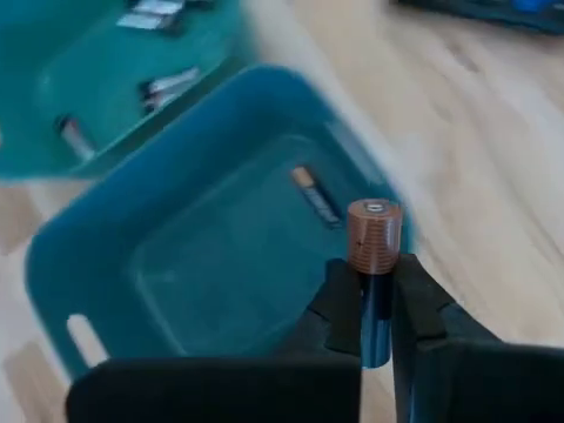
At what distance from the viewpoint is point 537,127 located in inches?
9.55

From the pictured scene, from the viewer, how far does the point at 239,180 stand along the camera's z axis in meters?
0.29

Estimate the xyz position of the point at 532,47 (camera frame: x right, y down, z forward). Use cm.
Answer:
(17.5, -11.5, 24.9)

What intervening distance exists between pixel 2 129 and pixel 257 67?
0.20 m

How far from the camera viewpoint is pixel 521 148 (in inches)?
9.60

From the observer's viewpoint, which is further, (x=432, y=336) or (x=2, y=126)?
(x=2, y=126)

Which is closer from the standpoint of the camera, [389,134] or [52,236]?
[52,236]

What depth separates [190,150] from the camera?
9.81 inches

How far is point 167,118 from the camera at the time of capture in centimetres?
27.7

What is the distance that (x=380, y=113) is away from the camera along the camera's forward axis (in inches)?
10.70

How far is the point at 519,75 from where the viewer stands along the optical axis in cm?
24.9

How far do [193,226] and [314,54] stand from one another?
0.16 m

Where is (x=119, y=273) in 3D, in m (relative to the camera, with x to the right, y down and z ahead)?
(-0.120, 0.046, 0.294)

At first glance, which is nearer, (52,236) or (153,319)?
(52,236)

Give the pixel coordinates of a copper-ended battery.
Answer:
(373,252)

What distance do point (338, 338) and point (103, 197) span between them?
21.4cm

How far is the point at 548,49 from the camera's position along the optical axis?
0.807ft

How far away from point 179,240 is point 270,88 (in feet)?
0.45
